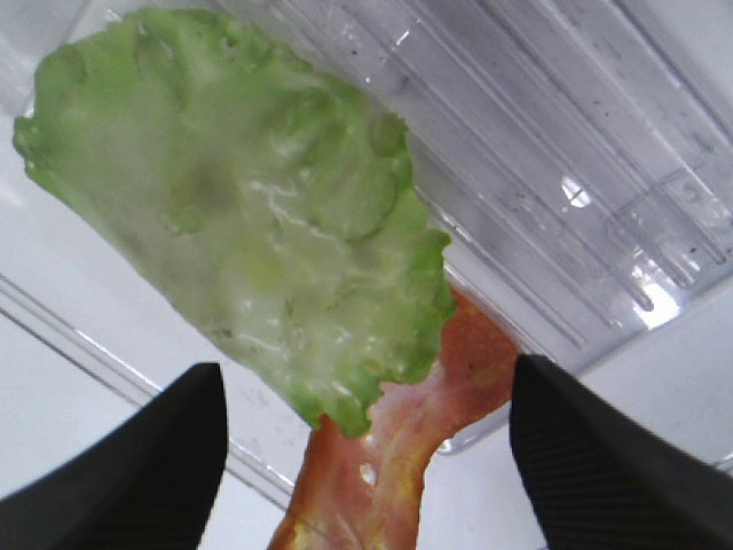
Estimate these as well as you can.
- so where's the bacon relative to the camera? x, y, z please, in m, axes x right, y down, z forward.
= (0.008, 0.065, 0.177)
- Give the position of the lettuce in the camera frame (x right, y down, z forward), in m.
= (-0.028, -0.007, 0.127)
